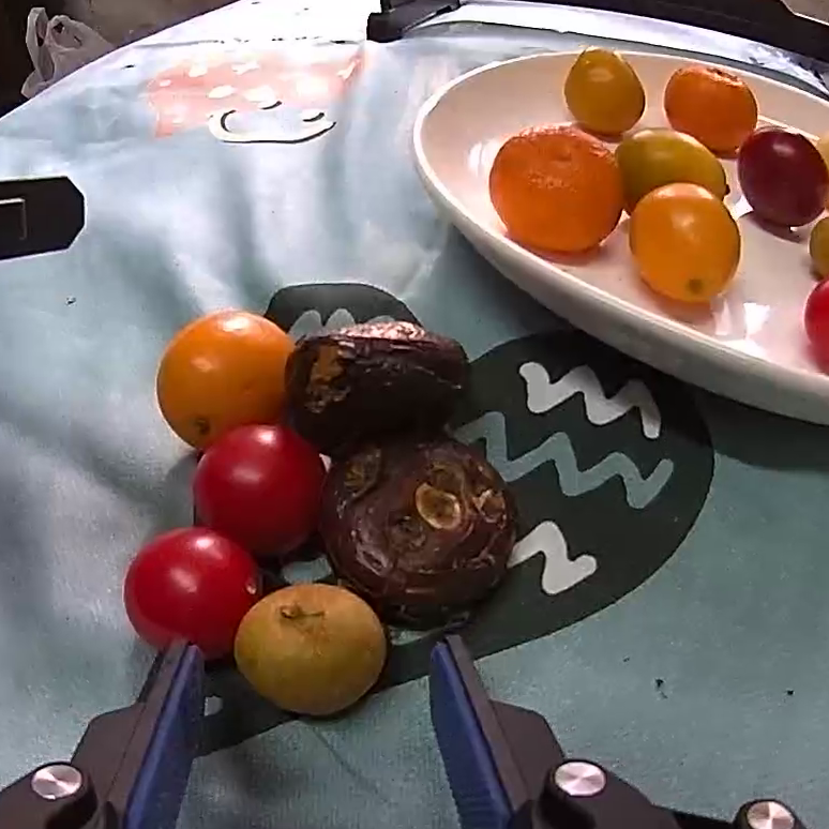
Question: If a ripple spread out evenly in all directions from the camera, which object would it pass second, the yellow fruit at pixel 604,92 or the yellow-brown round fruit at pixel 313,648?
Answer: the yellow fruit

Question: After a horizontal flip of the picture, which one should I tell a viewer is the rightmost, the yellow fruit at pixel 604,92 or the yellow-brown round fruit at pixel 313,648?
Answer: the yellow-brown round fruit

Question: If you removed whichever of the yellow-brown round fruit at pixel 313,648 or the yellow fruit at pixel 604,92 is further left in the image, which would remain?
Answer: the yellow fruit

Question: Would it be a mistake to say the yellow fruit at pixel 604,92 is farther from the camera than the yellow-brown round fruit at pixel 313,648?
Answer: no

